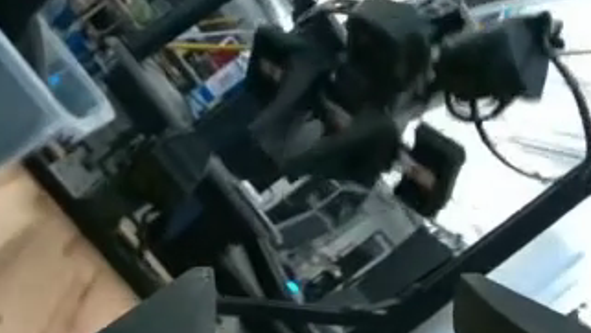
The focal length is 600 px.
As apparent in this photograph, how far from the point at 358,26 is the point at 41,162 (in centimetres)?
41.8

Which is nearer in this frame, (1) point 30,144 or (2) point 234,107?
(1) point 30,144

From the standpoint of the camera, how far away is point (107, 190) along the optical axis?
0.717 meters

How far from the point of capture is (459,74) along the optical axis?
454 millimetres

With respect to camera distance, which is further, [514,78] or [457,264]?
[457,264]

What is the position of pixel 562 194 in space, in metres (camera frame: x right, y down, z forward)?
(0.333, 0.035, 0.745)

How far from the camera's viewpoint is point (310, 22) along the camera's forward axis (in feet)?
1.535

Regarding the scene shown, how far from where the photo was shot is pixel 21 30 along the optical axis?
422 mm

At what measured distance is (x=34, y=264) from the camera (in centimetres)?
51.8

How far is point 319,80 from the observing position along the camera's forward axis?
17.77 inches

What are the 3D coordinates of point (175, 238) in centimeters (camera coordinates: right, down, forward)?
(-20.2, 12.2, 100.1)

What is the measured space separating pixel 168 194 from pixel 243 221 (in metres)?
0.295

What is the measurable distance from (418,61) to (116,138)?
0.511 m

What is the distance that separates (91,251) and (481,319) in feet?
2.059

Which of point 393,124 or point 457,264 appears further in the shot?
point 457,264

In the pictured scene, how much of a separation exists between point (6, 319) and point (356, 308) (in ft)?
1.546

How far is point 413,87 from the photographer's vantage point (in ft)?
1.401

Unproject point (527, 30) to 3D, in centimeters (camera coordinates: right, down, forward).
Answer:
(17.1, -10.0, 44.4)

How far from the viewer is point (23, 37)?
1.386ft

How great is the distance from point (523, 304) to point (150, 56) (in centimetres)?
98.5

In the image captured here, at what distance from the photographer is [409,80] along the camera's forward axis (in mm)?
424
